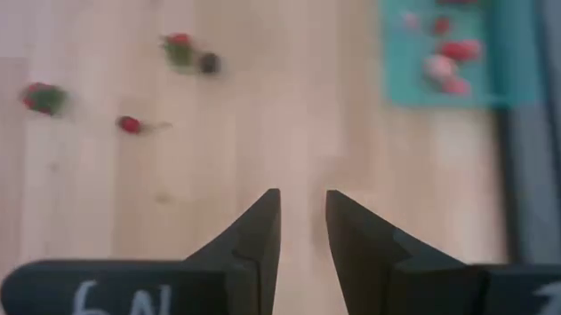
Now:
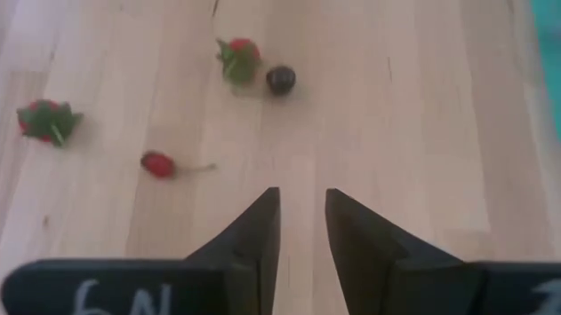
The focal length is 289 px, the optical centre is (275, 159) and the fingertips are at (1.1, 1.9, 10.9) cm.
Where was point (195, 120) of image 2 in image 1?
[151, 92]
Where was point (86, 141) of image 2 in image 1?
[72, 110]
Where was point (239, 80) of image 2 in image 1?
[179, 63]
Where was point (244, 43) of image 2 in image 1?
[182, 36]
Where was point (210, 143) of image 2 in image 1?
[164, 108]
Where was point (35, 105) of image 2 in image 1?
[35, 88]
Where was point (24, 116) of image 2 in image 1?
[29, 97]
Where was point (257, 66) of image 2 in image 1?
[192, 52]
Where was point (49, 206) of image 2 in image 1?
[54, 156]
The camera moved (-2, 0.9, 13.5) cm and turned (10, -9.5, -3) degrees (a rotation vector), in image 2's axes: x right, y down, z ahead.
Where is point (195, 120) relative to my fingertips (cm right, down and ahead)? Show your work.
Match in image 1: (151, 92)
Lens distortion: small
Corrected for the turn = (151, 92) rotated by (-10, 9.5, 3) degrees = (209, 141)
Parallax in y = 141 - 120 = 21 px
Pixels from centre = 141 - 159 = -18 px
Depth = (focal length * move down - pixels from centre * move ahead) / parallax = (289 * 0.9 - (-18) * 13.5) / 21 = (260.1 - (-243)) / 21 = 503.1 / 21 = 24.0 cm
Right of the camera = (x - centre x) * depth / focal length = (195 - 275) * 24.0 / 289 = -6.6 cm
Down from the camera = (y - centre y) * depth / focal length = (120 - 159) * 24.0 / 289 = -3.2 cm
Offset = (right, down, depth) - fingertips = (-6.6, -3.2, 24.0) - (1.1, 1.9, 10.9) = (-7.7, -5.1, 13.1) cm
Between the fingers? no
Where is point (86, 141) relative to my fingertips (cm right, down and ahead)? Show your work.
Match in image 1: (72, 110)
Lens distortion: small
Corrected for the turn = (72, 110) rotated by (-10, 9.5, 3) degrees = (140, 155)
Parallax in x = 140 - 86 = 54 px
Pixels from centre = 140 - 275 = -135 px
Depth = (focal length * move right - pixels from centre * move ahead) / parallax = (289 * (-2) - (-135) * 13.5) / 54 = (-578 - (-1822.5)) / 54 = 1244.5 / 54 = 23.0 cm
Right of the camera ~ -15.2 cm
Down from the camera ~ -1.4 cm
Offset = (right, down, depth) - fingertips = (-15.2, -1.4, 23.0) - (1.1, 1.9, 10.9) = (-16.3, -3.3, 12.1) cm
Between the fingers? no
